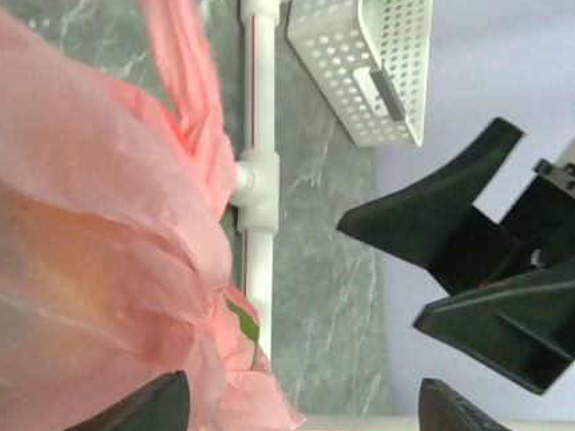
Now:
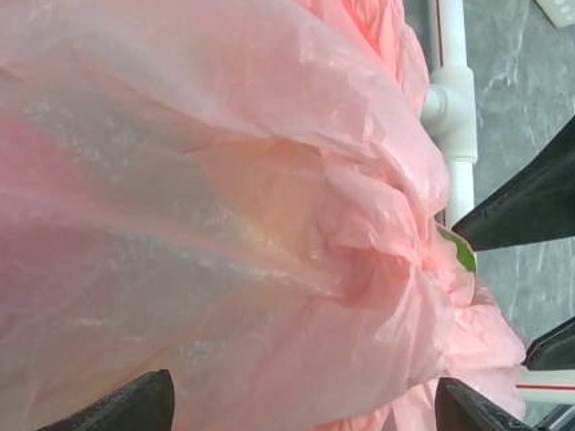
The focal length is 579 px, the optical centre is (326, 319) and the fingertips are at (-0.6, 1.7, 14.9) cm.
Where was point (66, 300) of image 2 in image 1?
out of view
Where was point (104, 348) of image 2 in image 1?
out of view
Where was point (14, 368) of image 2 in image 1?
out of view
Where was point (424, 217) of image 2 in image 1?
[210, 293]
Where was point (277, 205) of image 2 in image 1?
[89, 267]
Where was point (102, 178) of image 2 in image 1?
out of view
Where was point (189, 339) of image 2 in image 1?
out of view
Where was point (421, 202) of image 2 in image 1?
[208, 280]
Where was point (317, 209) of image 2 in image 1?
[123, 276]
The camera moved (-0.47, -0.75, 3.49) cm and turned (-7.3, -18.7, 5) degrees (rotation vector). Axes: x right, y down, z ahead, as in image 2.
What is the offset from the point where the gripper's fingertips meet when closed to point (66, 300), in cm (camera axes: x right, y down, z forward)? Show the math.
Same point in image 1: out of view, so can't triangulate
Estimated depth ~ 15.2 cm
Right of the camera = (x - centre x) * depth / focal length = (66 - 326) * 15.2 / 579 = -6.8 cm
Down from the camera = (y - centre y) * depth / focal length = (300 - 319) * 15.2 / 579 = -0.5 cm
Offset = (right, down, depth) - fingertips = (-6.8, -0.5, 15.2) - (-0.6, 1.7, 14.9) = (-6.2, -2.2, 0.3) cm
Is that point where the fingertips would close? no
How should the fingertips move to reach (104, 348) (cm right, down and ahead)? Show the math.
Same point in image 1: out of view, so can't triangulate
Estimated depth ~ 15.5 cm
Right of the camera = (x - centre x) * depth / focal length = (104 - 326) * 15.5 / 579 = -5.9 cm
Down from the camera = (y - centre y) * depth / focal length = (348 - 319) * 15.5 / 579 = 0.8 cm
Offset = (right, down, depth) - fingertips = (-5.9, 0.8, 15.5) - (-0.6, 1.7, 14.9) = (-5.3, -0.9, 0.6) cm
Is that point where the fingertips would close? no
